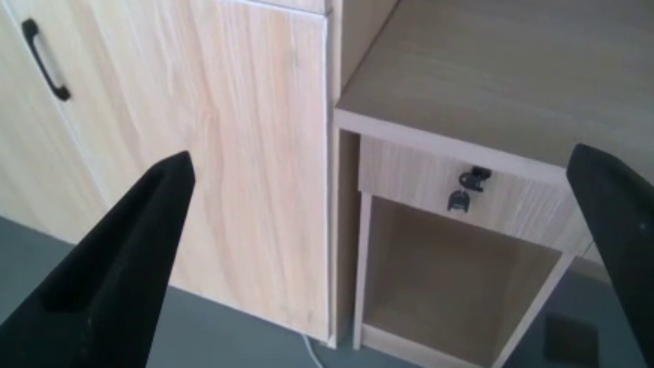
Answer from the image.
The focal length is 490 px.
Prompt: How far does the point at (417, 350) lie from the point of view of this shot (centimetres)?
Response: 95.4 cm

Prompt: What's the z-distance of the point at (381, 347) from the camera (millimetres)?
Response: 1015 mm

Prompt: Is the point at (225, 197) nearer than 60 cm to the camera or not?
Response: no

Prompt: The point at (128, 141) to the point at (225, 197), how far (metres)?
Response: 0.163 m

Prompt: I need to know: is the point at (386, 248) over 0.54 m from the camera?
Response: yes

